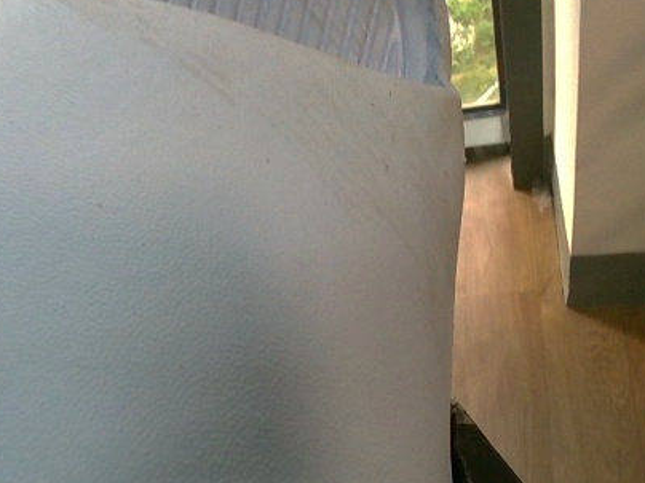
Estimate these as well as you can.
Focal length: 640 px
Is the surface at x=591, y=5 set back farther from the camera than the surface at x=241, y=314?
Options: No | Yes
Yes
How far off is the surface at x=241, y=314 from the surface at x=591, y=5?
Options: 56 cm | 102 cm
56 cm
Please report the distance between the lens and the surface at x=395, y=386.
Options: 5 cm | 7 cm
7 cm
